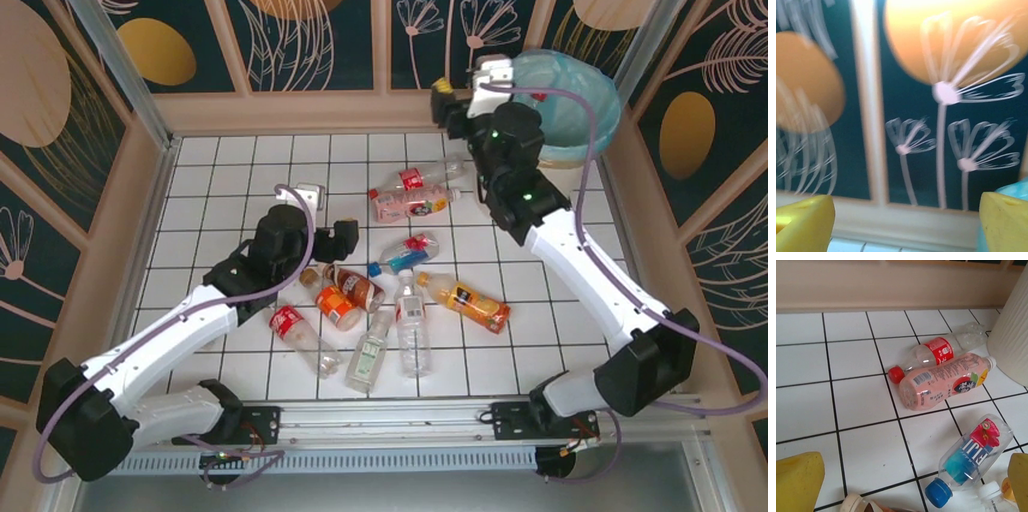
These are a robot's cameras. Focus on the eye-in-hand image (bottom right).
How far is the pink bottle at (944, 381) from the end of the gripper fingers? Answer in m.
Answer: ~0.264 meters
